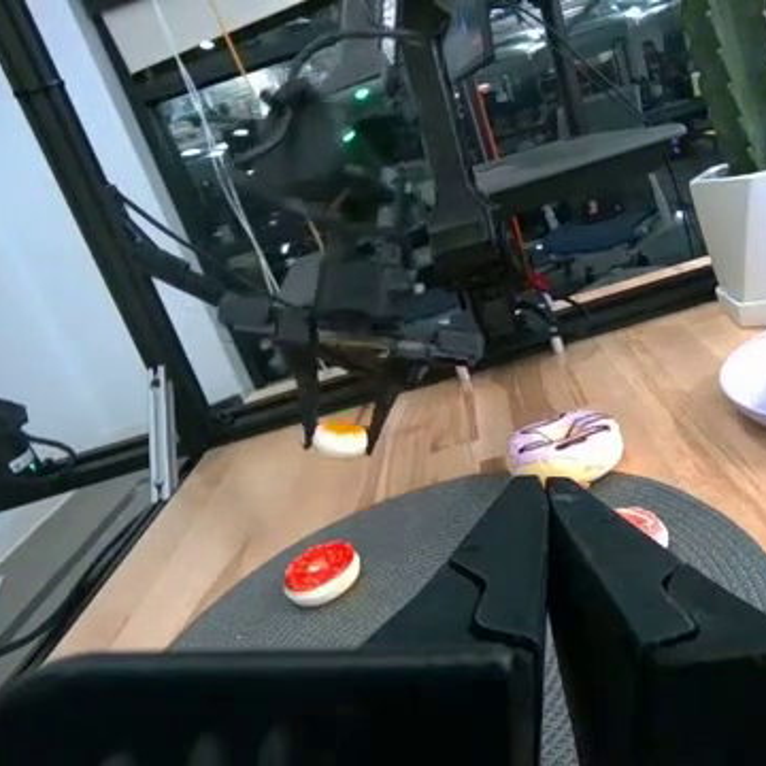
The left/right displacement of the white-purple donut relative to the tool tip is 4.6 centimetres right.
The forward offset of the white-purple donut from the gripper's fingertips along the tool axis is 33.0 centimetres.
